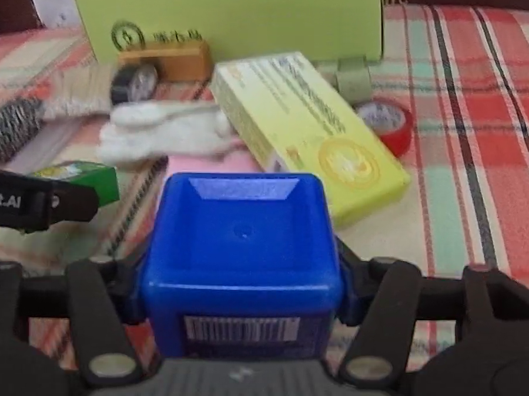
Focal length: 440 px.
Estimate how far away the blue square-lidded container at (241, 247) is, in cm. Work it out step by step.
True size ≈ 4.7 cm
Edges: (141, 266), (340, 266)
Apparent size = 340 - 141 = 199 px
Depth = focal length × true size / apparent size = 440 × 4.7 / 199 = 10.4 cm
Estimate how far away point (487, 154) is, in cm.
25.2
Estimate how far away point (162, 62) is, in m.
0.376
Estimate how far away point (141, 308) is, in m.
0.095
